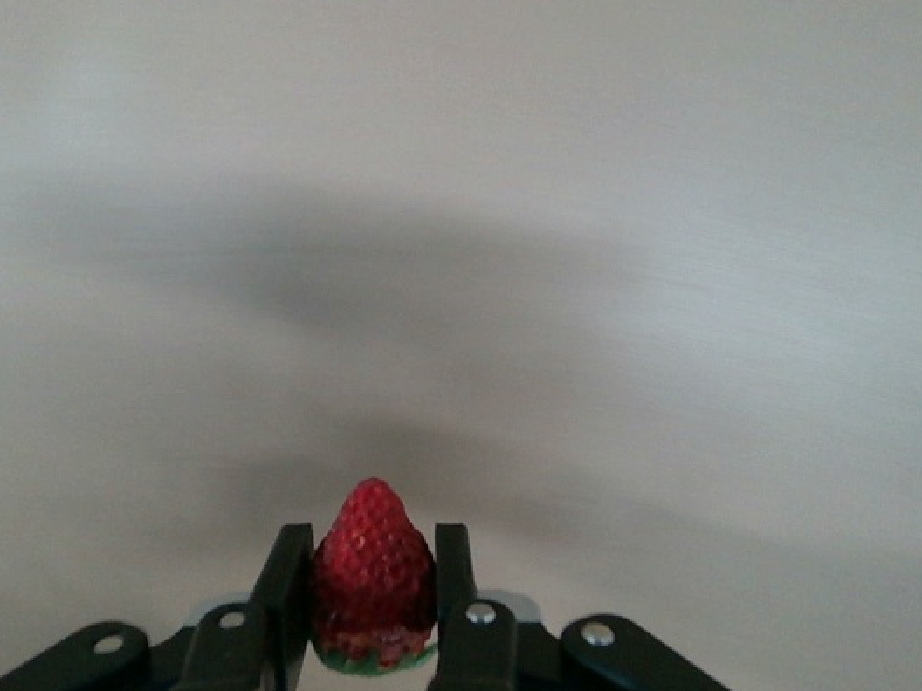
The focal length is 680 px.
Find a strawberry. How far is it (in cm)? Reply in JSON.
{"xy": [374, 576], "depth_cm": 14.1}
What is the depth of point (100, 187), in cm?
24.4
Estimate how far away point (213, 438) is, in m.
0.242
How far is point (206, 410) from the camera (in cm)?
24.2
